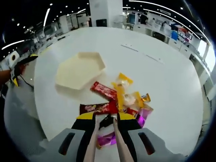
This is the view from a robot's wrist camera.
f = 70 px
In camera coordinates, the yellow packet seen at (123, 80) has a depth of 22.0 centimeters.
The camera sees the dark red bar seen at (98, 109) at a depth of 16.9 centimeters.
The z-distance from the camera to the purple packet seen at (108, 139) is 11.7 centimeters.
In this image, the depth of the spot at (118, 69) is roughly 27.3 centimeters.
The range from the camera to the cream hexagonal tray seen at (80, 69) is 28.0 centimeters.
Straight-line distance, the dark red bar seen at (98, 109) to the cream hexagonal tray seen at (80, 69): 18.5 centimeters.
